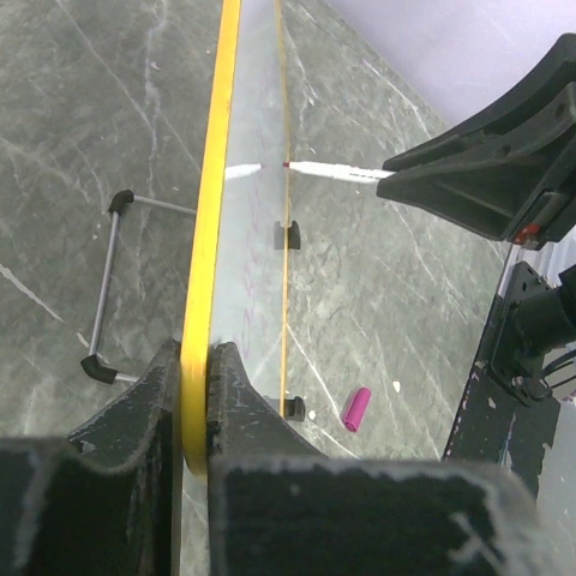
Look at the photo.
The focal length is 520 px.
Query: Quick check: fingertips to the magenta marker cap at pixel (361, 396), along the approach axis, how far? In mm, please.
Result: 137
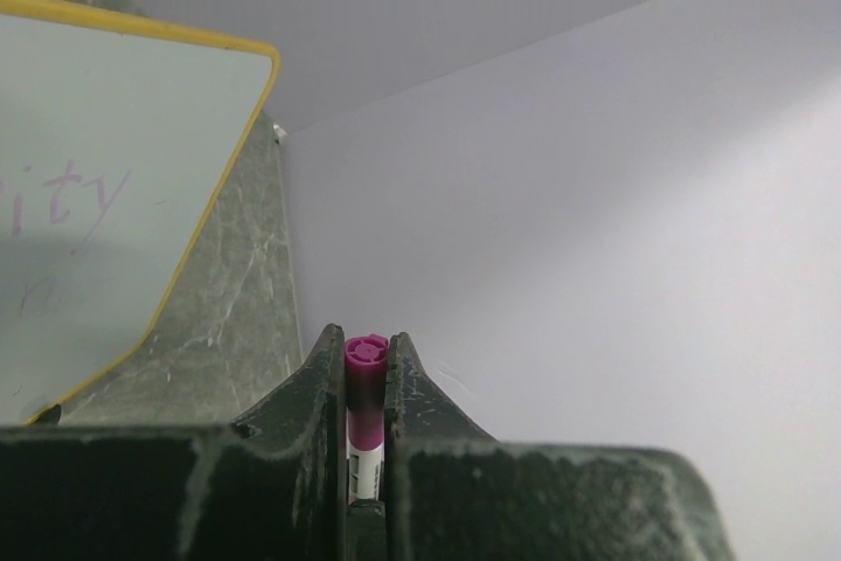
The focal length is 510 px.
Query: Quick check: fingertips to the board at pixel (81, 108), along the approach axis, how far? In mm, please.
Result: 95
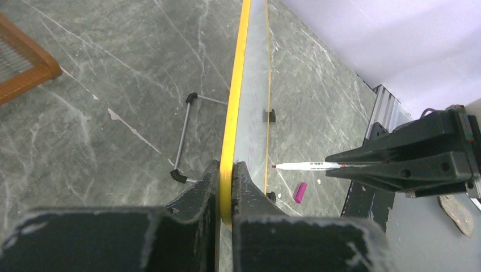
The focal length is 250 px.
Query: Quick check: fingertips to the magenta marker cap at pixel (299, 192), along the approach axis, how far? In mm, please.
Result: 126
